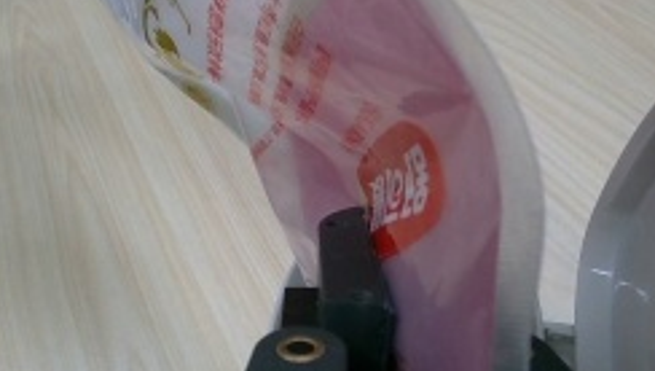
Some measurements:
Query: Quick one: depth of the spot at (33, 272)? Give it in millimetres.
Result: approx. 312 millimetres
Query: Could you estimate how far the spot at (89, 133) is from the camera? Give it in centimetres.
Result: approx. 37.8 centimetres
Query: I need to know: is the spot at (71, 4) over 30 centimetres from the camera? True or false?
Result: true
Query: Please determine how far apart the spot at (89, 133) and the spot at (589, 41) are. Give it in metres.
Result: approx. 0.329 metres
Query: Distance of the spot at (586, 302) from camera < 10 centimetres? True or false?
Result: false
